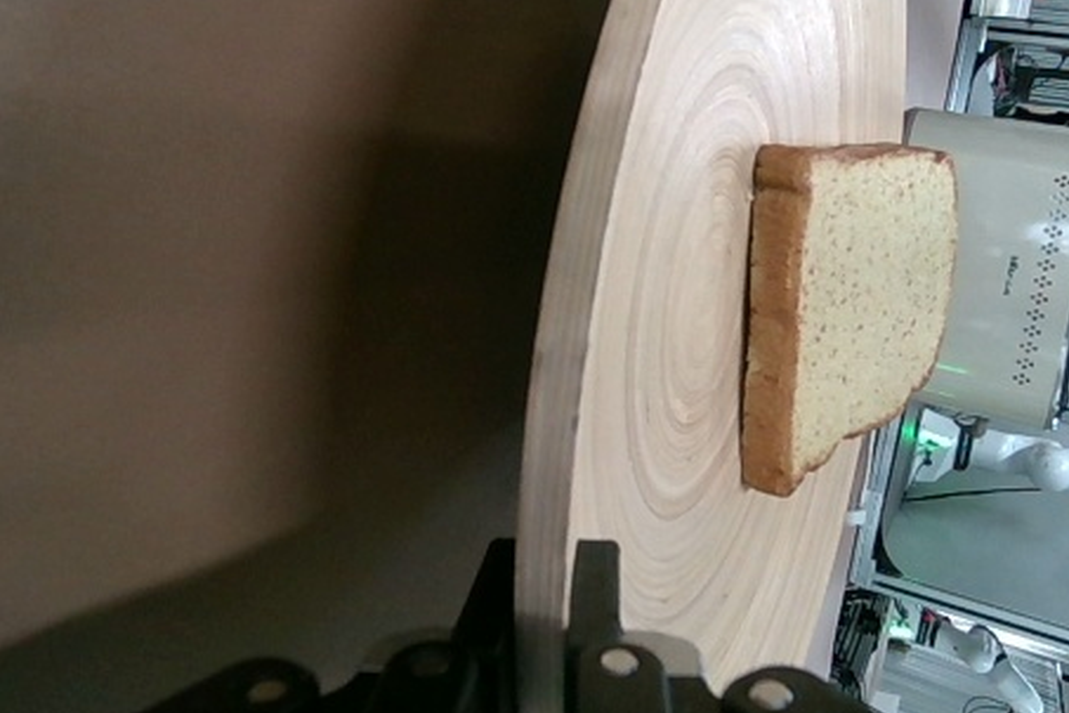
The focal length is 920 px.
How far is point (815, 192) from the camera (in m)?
0.260
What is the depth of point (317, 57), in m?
0.152
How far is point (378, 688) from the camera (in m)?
0.113
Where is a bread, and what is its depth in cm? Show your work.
Location: (853, 225)
Opposite edges: (844, 436), (857, 148)
Apparent size = √((857 − 844)² + (436 − 148)²) = 288 px
Real size ≈ 9.7 cm
Distance = focal length × real size ÷ apparent size = 920 × 9.7 ÷ 288 = 31.0 cm
